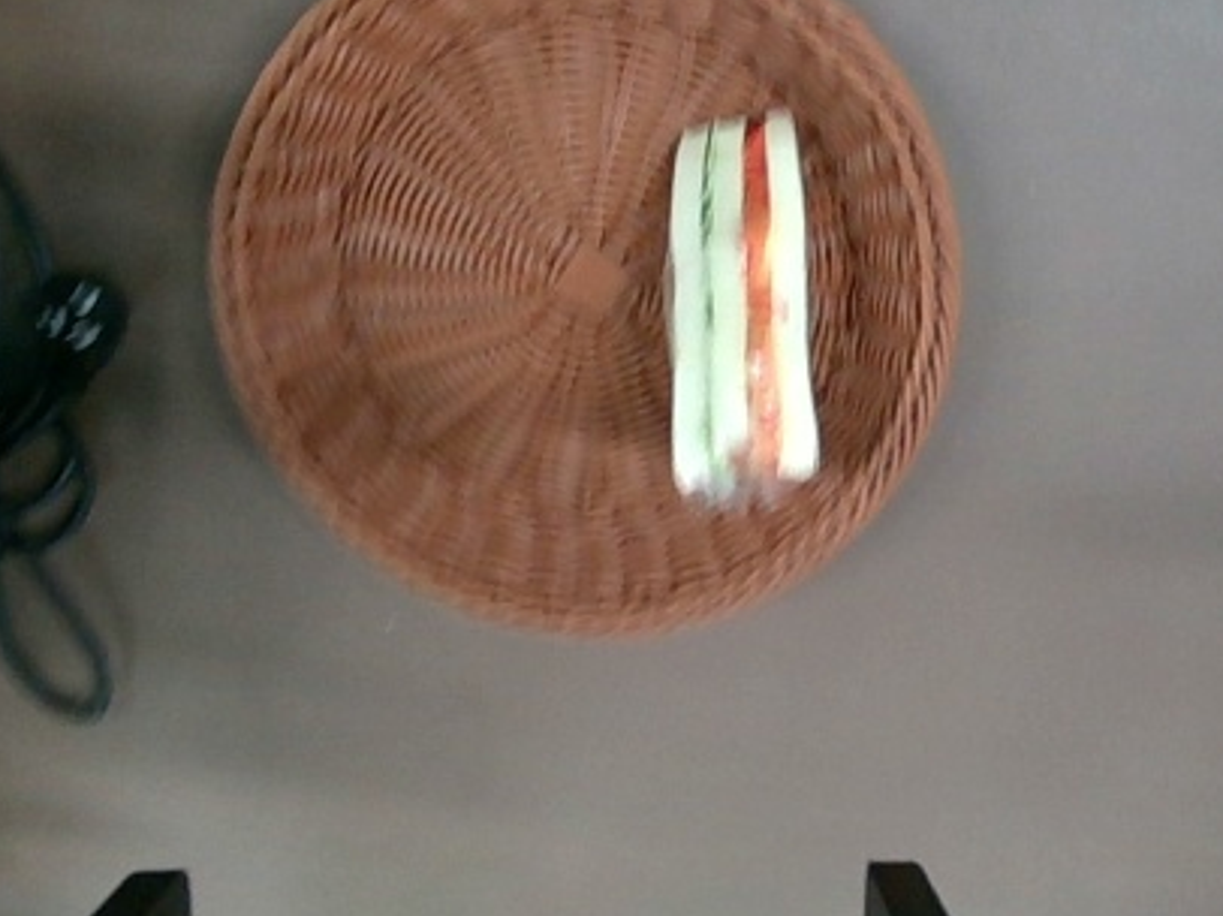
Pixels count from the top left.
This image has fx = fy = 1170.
Question: If the basket at (447, 263) rested centered on top of the sandwich, would it hide the sandwich from a camera looking straight down?
Answer: Yes

Question: Would the basket at (447, 263) slide through a gap that the sandwich only barely fits through?
Answer: No

